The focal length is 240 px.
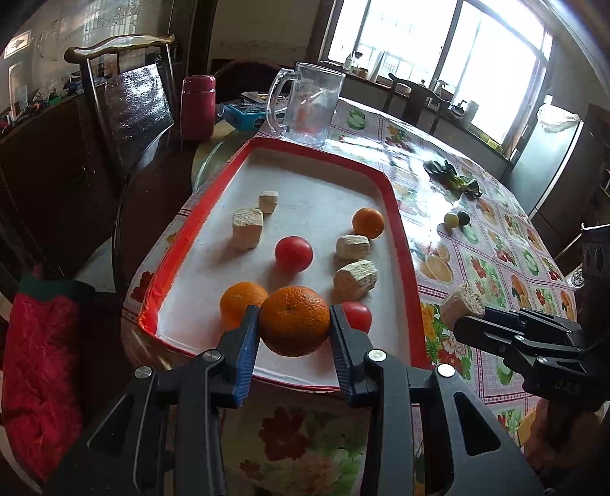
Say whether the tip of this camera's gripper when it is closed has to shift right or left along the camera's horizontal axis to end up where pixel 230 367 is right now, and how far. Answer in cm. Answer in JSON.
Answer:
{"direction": "left", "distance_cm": 2.2}

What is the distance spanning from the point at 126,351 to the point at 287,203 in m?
0.230

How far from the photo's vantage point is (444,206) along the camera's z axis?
14.68 inches

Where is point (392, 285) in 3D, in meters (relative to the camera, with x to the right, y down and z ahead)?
(0.100, 0.035, 0.220)

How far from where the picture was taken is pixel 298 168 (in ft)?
1.055

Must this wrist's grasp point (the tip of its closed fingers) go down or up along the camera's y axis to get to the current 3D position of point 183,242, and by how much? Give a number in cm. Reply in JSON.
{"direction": "up", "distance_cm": 4.1}

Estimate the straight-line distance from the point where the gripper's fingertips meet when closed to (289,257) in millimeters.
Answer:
65

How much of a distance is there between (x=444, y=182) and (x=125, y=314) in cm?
60.9

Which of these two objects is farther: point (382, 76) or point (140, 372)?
point (382, 76)

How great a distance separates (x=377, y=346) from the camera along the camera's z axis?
0.174 metres

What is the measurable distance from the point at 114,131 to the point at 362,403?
68.9 centimetres

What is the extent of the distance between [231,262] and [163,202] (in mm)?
160

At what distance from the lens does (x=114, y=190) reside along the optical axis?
1.623ft

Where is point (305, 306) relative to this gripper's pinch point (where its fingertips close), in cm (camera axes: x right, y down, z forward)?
(0.6, -0.9, -2.5)

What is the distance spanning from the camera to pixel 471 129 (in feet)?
4.180

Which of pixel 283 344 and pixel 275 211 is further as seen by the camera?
pixel 275 211

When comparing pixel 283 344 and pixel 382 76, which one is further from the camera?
pixel 382 76

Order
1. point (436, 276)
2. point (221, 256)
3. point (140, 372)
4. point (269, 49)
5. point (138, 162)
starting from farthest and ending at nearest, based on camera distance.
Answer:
point (269, 49)
point (138, 162)
point (436, 276)
point (221, 256)
point (140, 372)

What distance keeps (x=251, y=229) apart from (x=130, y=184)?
0.253 meters

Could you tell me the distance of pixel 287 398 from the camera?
0.138 metres

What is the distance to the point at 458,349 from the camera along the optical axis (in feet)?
0.602

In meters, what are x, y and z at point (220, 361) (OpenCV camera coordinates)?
(-0.026, 0.039, 0.074)

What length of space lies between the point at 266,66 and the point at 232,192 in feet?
5.411

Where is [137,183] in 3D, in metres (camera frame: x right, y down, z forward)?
(-0.241, -0.104, 0.295)

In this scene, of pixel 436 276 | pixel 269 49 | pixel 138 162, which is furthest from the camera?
pixel 269 49

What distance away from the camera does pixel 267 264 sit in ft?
0.678

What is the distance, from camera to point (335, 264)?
0.732ft
